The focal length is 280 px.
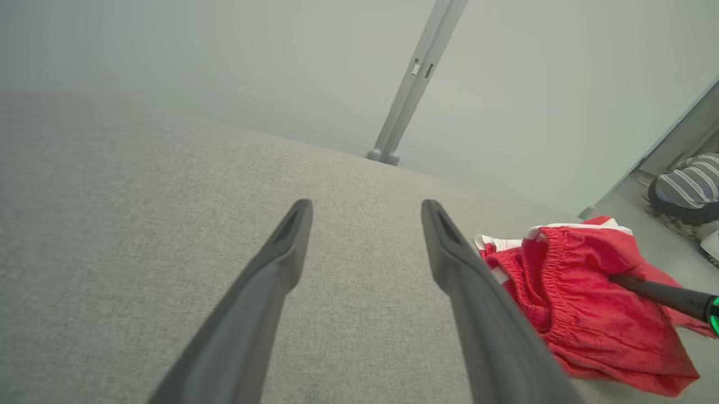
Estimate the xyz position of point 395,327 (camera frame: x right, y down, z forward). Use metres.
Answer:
(0.028, 0.105, 0.212)

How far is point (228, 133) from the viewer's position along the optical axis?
35.6 cm

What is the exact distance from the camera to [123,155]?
25.5 centimetres

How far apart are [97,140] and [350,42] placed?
498 mm

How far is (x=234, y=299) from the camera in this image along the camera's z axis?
0.07 m

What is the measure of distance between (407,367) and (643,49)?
41.59 inches

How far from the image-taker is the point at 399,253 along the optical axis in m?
0.28

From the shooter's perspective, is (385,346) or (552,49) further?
(552,49)

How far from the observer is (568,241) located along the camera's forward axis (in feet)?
0.87

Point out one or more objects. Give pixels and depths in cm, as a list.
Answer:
- garment (583,303): 24.7 cm

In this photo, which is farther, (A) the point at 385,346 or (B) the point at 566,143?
(B) the point at 566,143

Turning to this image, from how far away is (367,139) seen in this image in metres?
0.75

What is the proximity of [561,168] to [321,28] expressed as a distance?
35.73 inches

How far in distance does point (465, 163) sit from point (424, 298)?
0.71 m

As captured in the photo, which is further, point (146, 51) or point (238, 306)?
point (146, 51)

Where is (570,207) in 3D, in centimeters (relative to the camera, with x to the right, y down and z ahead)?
(84.7, 5.9, 108.1)

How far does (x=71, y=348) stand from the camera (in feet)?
0.45

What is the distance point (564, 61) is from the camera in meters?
0.71
